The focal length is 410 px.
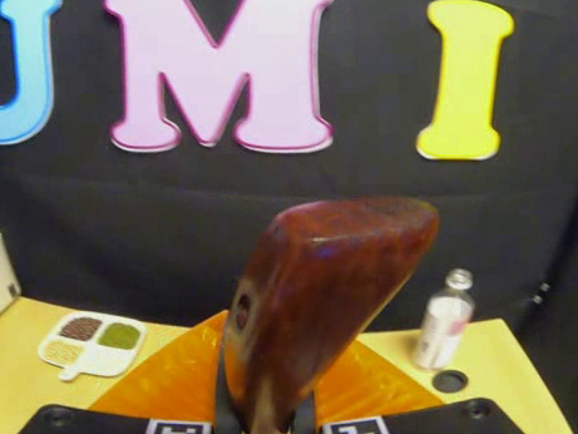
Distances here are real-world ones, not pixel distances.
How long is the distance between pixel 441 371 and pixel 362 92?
0.521 meters

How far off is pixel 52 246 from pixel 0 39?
45.1cm

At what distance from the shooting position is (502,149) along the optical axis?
696mm

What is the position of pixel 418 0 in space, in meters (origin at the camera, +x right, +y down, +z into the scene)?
(0.229, -0.399, 0.564)

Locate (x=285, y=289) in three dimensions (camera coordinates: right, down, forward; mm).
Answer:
(-1, 14, 69)

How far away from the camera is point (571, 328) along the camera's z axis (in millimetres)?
788

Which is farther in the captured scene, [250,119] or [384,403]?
[250,119]

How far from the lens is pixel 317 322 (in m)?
0.072

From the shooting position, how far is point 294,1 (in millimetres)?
546

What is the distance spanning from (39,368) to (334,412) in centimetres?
62.1

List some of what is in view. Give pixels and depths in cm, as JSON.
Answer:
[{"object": "spoon", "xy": [321, 300], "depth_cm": 6.9}]

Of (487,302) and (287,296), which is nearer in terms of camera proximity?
(287,296)

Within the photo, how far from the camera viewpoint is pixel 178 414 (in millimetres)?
85

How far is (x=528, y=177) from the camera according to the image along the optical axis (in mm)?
730

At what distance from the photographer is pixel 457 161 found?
0.693 m

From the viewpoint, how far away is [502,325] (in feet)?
2.082

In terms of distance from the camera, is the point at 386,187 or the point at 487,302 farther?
the point at 487,302

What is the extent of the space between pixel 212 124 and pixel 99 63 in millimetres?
222
